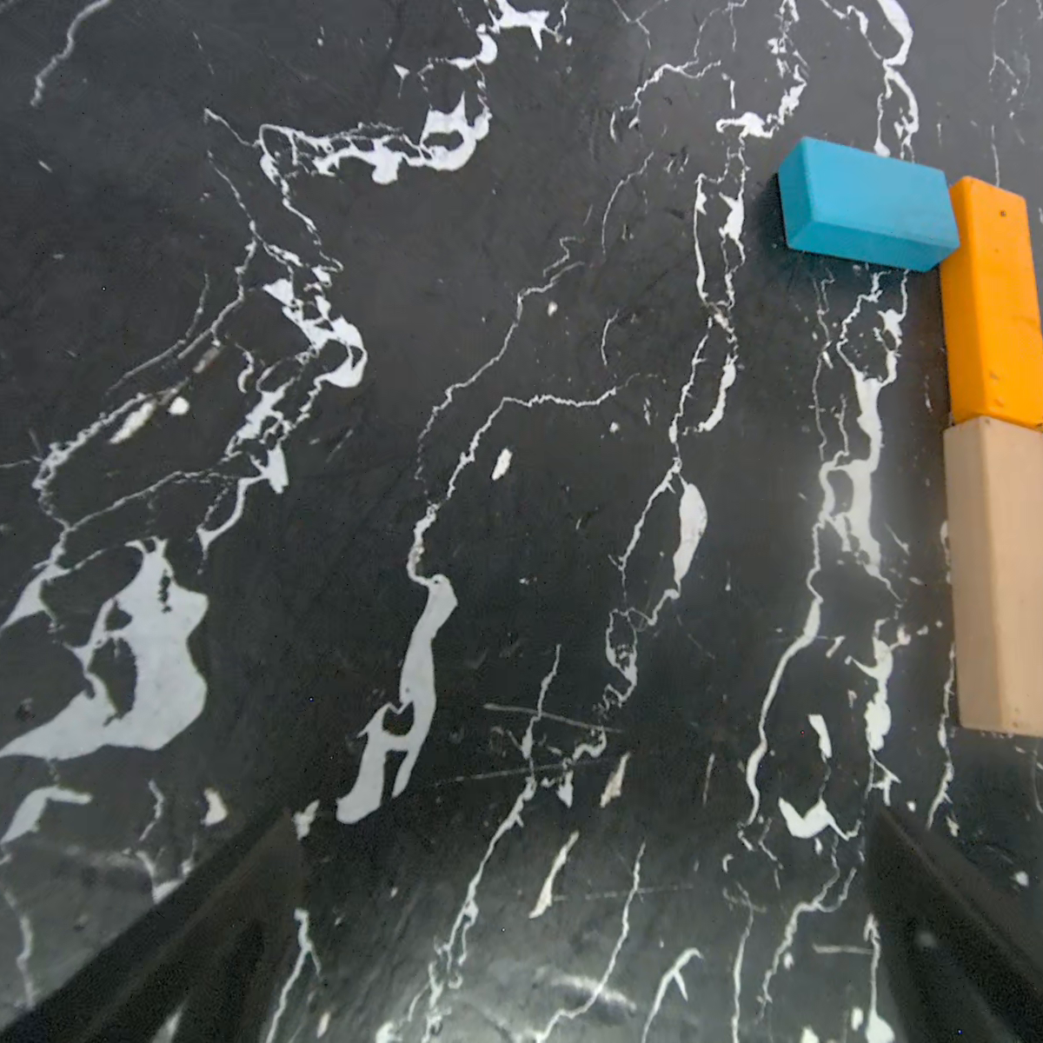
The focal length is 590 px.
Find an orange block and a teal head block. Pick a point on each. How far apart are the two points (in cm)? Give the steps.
Orange block: pixel (995, 302), depth ≈ 20.0 cm
Teal head block: pixel (865, 204), depth ≈ 19.1 cm
Difference in the image plane ≈ 5.6 cm
Depth difference = 20.0 - 19.1 = 0.9 cm
Distance = √(difference in the image plane² + depth difference²) = √(5.6² + 0.9²) = 5.7 cm
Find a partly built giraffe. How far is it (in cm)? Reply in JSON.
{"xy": [998, 433], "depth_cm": 18.5}
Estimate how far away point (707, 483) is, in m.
0.167
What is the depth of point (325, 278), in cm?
14.8
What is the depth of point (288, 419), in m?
0.139
